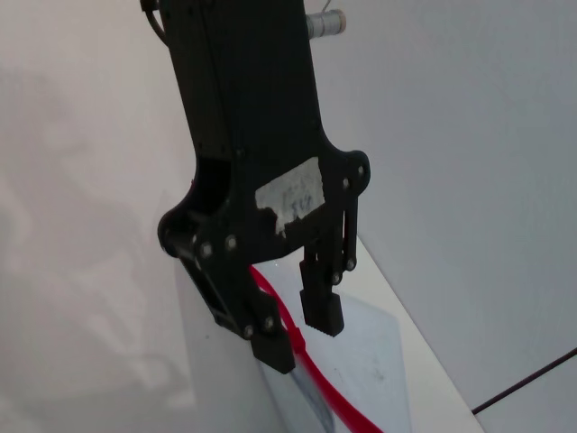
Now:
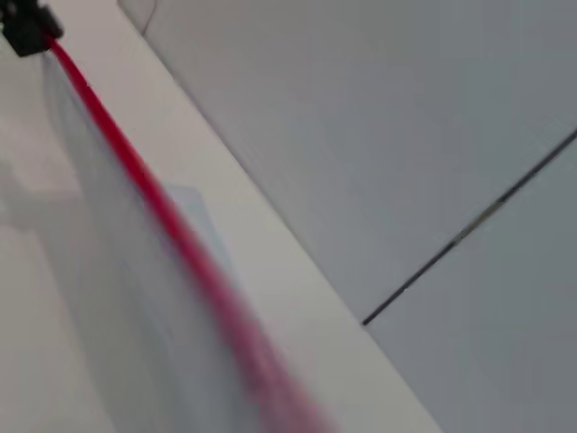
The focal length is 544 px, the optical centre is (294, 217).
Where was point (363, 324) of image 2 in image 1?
[473, 413]
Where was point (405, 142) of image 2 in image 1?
[539, 239]
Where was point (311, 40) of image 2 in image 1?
[447, 127]
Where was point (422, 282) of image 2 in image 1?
[543, 382]
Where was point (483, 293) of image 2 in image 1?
out of view
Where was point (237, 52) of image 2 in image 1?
[368, 129]
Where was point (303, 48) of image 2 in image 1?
[438, 134]
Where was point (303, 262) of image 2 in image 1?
[414, 339]
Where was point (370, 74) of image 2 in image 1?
[507, 168]
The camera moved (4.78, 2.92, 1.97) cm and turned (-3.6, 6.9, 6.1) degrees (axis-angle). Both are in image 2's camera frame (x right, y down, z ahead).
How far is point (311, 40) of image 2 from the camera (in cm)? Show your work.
Same point in image 1: (447, 127)
Lens distortion: small
Corrected for the turn = (447, 127) rotated by (3.6, -6.9, -6.1) degrees = (368, 82)
Shift in x = 368 - 311 = 57 px
Pixels from centre = 368 - 294 = 74 px
Depth = (focal length * move right - pixels from centre * move ahead) / shift = (544 * 4.78 - 74 * 1.97) / 57 = (2600.32 - 145.78) / 57 = 2454.54 / 57 = 43.1 cm
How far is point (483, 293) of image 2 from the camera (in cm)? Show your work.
Same point in image 1: out of view, so can't triangulate
Depth ~ 39.1 cm
